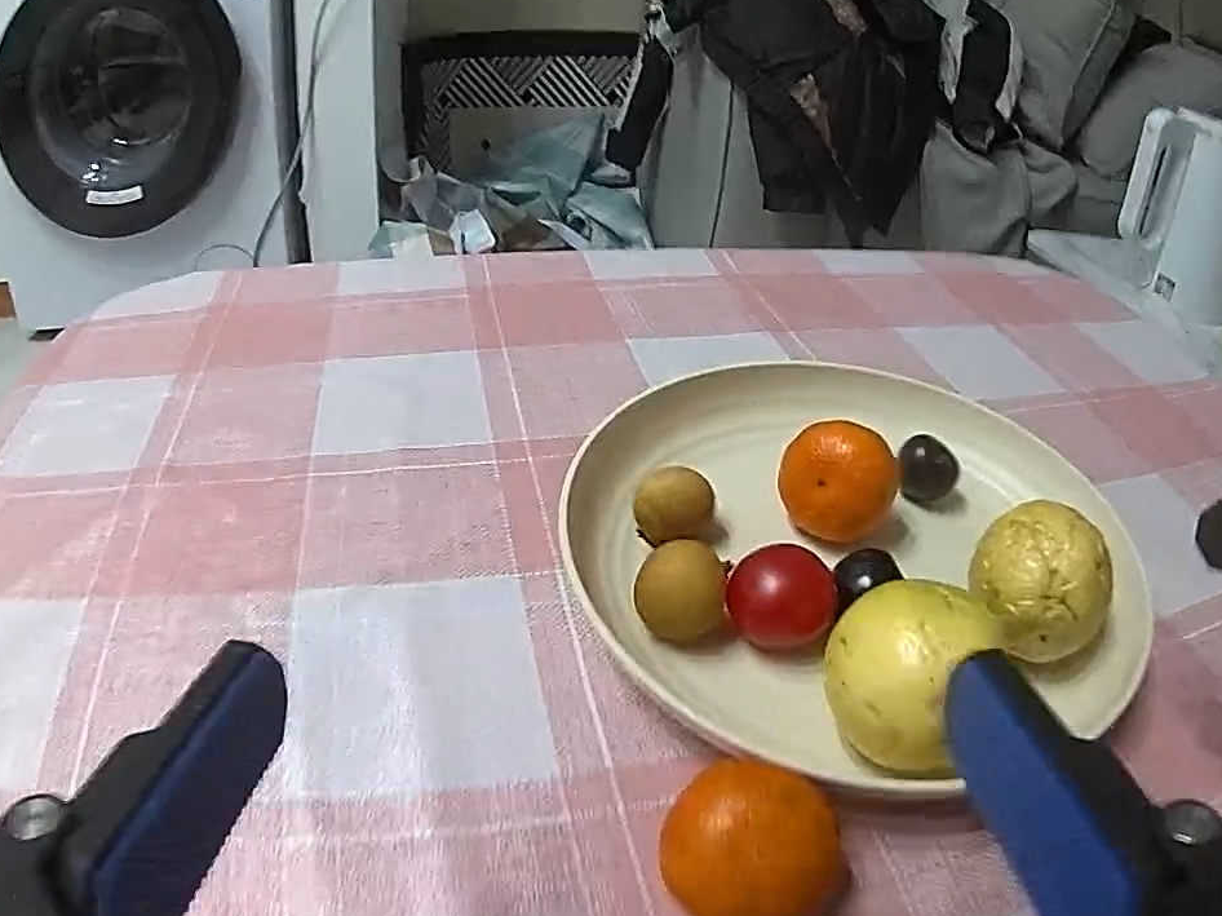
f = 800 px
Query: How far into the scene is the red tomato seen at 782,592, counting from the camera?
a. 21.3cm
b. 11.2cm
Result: a.
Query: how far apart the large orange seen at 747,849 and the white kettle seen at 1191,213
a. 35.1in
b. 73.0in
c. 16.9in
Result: a.
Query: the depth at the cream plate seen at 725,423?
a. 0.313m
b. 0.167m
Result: a.
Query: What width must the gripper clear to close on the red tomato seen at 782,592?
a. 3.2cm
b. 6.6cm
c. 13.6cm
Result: a.
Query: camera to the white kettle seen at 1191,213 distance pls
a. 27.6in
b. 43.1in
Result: a.
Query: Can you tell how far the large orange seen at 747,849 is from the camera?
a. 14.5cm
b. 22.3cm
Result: a.
